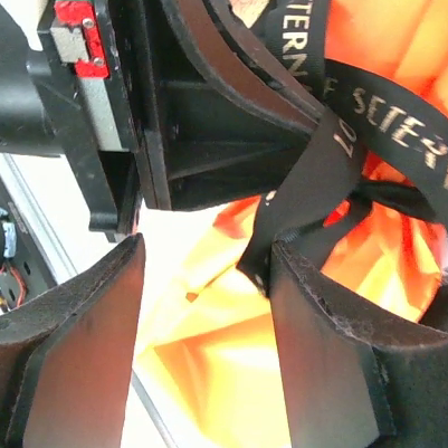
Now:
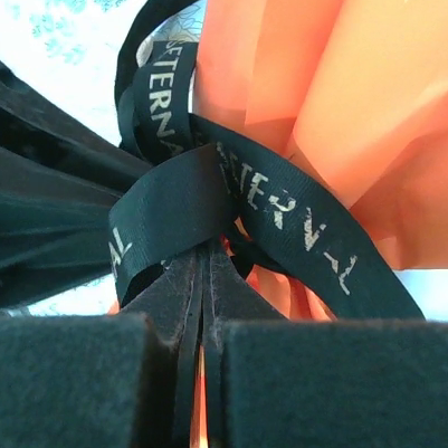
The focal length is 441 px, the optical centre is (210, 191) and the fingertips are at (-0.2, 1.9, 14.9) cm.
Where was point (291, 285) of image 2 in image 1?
[402, 220]
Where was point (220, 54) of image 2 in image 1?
[366, 8]
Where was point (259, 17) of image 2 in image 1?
out of view
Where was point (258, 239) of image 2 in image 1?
[408, 175]
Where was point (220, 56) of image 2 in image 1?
[366, 10]
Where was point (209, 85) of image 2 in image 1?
[349, 34]
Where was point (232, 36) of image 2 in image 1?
out of view
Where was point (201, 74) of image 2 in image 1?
[337, 22]
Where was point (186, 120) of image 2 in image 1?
[321, 64]
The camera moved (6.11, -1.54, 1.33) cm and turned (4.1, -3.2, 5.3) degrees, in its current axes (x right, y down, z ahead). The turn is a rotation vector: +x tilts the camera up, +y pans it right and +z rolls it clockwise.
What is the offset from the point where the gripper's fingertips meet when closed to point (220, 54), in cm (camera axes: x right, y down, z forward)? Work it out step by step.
Match in image 1: (366, 8)
Lens distortion: small
Corrected for the turn = (366, 8) rotated by (-4.1, 3.2, -5.3) degrees = (373, 26)
Disparity in x = 373 - 220 = 153 px
Pixels from centre = 373 - 210 = 163 px
Depth = (focal length × move right - pixels from centre × move ahead) / disparity = (441 × 6.11 - 163 × 1.33) / 153 = (2694.51 - 216.79) / 153 = 2477.72 / 153 = 16.2 cm
Right of the camera = (x - centre x) × depth / focal length = (220 - 210) × 16.2 / 441 = 0.4 cm
Down from the camera = (y - centre y) × depth / focal length = (54 - 191) × 16.2 / 441 = -5.0 cm
Offset = (right, down, depth) - fingertips = (0.4, -5.0, 16.2) - (-0.2, 1.9, 14.9) = (0.6, -6.9, 1.3) cm
Would the fingertips close on that exact spot? no
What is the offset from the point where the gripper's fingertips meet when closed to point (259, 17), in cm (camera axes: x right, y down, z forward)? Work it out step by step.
Match in image 1: out of view, so can't triangulate
Depth by eye ≈ 13.5 cm
Right of the camera = (x - centre x) × depth / focal length = (259 - 210) × 13.5 / 441 = 1.5 cm
Down from the camera = (y - centre y) × depth / focal length = (17 - 191) × 13.5 / 441 = -5.3 cm
Offset = (right, down, depth) - fingertips = (1.5, -5.3, 13.5) - (-0.2, 1.9, 14.9) = (1.7, -7.2, -1.4) cm
Would the fingertips close on that exact spot? no
